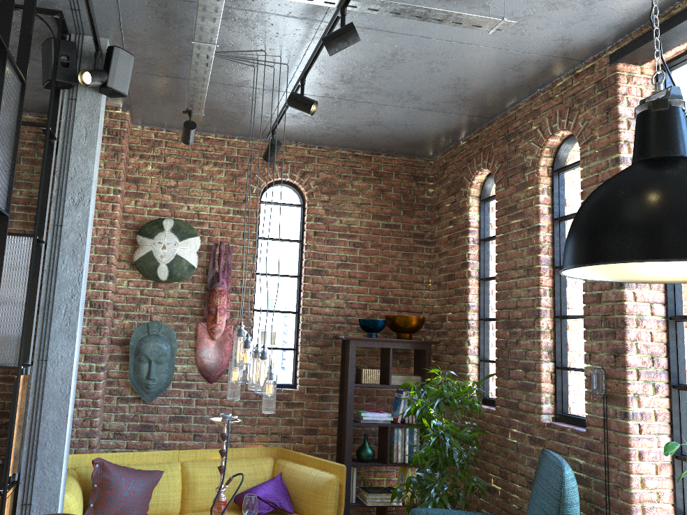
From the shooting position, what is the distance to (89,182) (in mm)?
3358

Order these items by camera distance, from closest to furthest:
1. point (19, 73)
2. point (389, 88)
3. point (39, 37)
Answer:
point (19, 73), point (39, 37), point (389, 88)

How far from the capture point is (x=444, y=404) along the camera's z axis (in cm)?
407

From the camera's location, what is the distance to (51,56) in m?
3.21

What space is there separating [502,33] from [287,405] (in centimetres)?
327

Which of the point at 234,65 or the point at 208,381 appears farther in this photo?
the point at 208,381

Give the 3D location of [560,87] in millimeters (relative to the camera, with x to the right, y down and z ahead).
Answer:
(1332, -1054, 3918)

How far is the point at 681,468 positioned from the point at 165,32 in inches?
140

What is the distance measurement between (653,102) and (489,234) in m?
3.17

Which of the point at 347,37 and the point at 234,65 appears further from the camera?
the point at 234,65

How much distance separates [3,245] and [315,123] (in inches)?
113

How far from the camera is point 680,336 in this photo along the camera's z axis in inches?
130

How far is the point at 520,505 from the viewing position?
402 cm

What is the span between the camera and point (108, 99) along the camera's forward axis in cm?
442

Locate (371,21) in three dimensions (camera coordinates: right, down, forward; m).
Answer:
(0.15, -1.26, 3.27)

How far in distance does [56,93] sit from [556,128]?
3.00m

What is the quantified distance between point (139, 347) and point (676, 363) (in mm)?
3532

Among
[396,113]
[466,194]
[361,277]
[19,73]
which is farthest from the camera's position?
[361,277]

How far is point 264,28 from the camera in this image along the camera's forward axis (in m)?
3.34

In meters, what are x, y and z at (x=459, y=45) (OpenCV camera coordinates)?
(0.65, -1.20, 3.52)

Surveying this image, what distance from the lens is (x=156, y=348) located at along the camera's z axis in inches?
185

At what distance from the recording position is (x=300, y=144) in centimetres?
534

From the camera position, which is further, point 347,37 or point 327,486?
point 327,486
